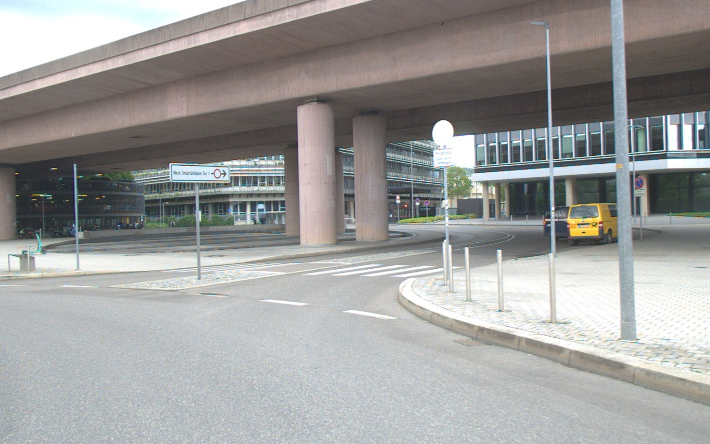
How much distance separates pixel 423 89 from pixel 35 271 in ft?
65.5

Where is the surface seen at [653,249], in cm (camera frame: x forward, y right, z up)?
(2643, 1142, -102)

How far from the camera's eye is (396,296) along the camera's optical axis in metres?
15.1

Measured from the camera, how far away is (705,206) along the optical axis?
7440 centimetres

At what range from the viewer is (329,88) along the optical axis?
36763 millimetres

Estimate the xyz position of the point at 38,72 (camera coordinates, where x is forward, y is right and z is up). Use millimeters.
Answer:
(48173, -21618, 9690)

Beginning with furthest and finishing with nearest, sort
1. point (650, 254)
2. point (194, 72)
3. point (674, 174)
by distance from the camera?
1. point (674, 174)
2. point (194, 72)
3. point (650, 254)

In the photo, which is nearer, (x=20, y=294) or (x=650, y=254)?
(x=20, y=294)

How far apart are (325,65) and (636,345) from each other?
102 feet

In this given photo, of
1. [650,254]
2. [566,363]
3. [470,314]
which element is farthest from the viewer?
[650,254]

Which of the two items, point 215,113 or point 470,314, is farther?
point 215,113

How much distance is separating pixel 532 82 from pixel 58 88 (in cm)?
3203

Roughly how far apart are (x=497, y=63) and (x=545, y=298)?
795 inches

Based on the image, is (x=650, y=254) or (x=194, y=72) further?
(x=194, y=72)

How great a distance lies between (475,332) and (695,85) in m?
35.9

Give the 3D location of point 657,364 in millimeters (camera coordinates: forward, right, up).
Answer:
(6603, 2884, -1297)

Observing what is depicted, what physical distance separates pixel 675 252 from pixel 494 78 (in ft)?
40.4

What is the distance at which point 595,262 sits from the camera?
21735 mm

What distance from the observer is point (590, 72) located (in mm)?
32318

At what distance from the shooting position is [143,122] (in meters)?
47.4

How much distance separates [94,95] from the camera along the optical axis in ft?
161

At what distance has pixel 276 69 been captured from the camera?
3928 centimetres

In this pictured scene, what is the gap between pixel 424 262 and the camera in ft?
81.9
